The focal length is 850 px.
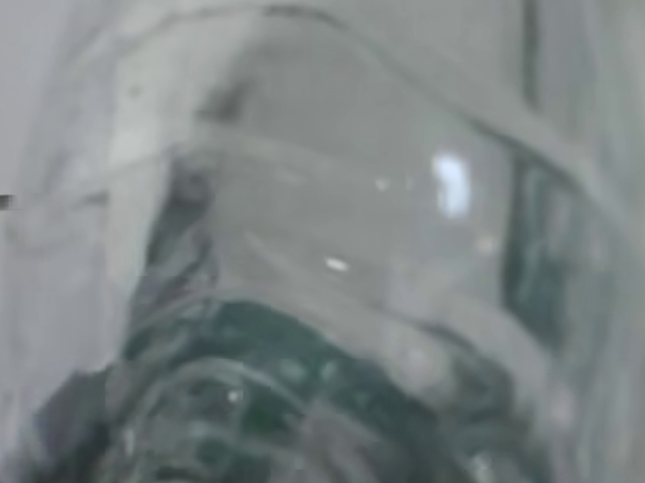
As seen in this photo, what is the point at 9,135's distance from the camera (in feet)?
1.326

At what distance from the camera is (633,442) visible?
10.21 inches

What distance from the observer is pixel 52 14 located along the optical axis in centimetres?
41.0

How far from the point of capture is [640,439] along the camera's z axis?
0.845 feet

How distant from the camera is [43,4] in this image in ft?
1.334

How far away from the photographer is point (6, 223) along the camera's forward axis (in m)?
0.410

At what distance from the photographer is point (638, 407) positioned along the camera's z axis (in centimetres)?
25.6
